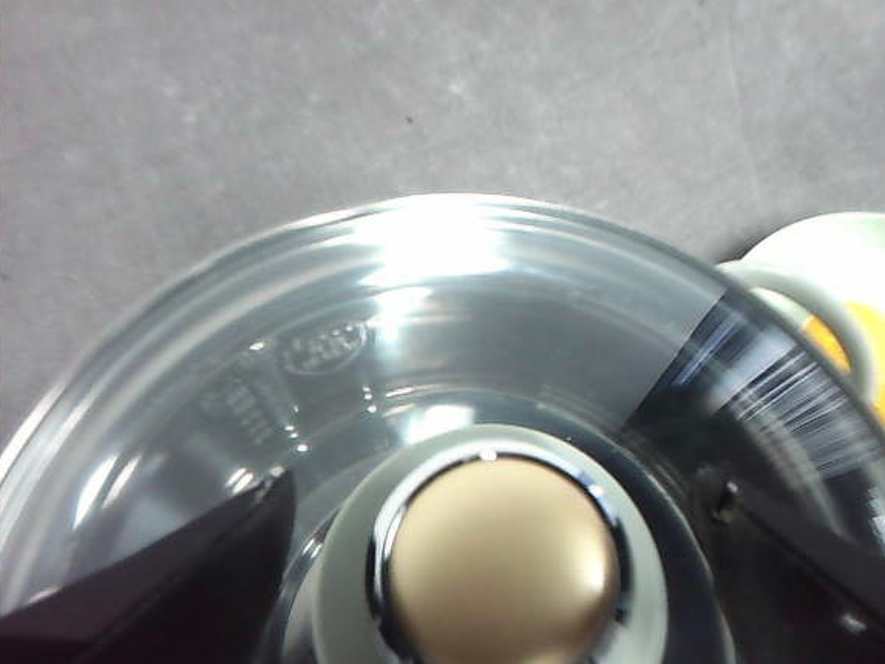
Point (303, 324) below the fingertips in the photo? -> no
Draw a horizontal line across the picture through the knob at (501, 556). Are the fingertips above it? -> yes
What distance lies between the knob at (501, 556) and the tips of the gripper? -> approximately 1.5 cm
